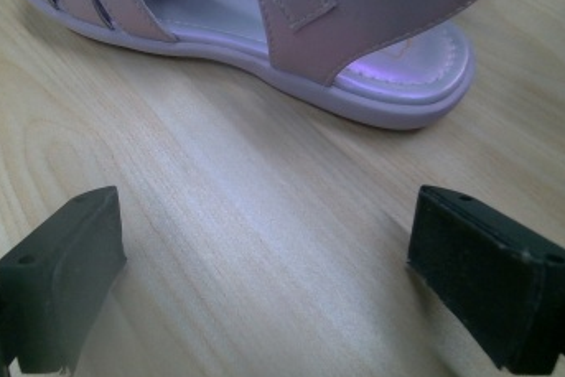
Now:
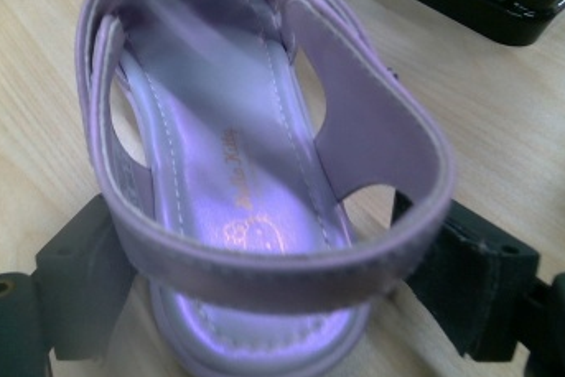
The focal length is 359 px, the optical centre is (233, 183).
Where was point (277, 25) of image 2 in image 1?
out of view
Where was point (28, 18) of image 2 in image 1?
out of view
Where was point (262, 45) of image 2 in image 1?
out of view
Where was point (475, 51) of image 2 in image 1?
out of view
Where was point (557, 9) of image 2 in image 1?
out of view
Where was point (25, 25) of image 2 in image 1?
out of view
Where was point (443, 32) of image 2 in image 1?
out of view
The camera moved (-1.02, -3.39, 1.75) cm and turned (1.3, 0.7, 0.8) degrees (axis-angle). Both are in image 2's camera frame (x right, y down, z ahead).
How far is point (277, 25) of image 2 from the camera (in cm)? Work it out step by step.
In image 1: out of view, so can't triangulate
Depth ≈ 12.6 cm
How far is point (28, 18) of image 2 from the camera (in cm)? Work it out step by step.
In image 1: out of view, so can't triangulate
Depth ≈ 16.2 cm
